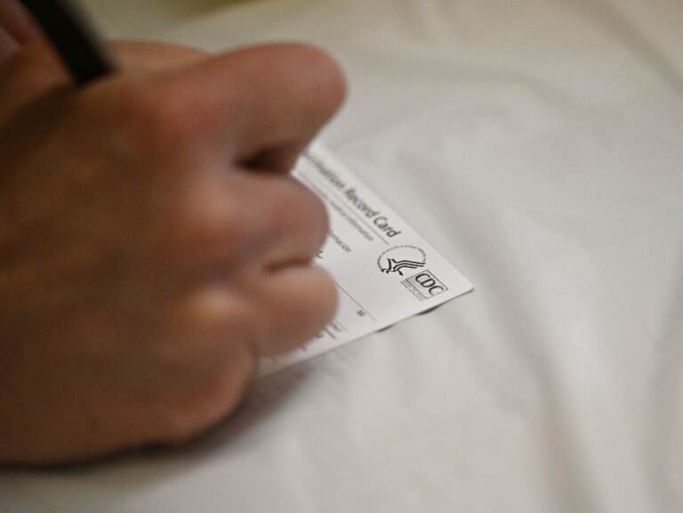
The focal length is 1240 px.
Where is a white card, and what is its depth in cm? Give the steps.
Pixel: (368, 262)
Edge pixels: (324, 148), (384, 328)
Apparent span = √((384 - 324)² + (328 - 148)²) = 190 px
Actual span ≈ 4.8 cm
Depth = focal length · actual span / apparent span = 1240 · 4.8 / 190 = 31.3 cm
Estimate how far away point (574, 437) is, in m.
0.27
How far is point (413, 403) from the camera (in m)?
0.28
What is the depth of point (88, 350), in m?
0.24
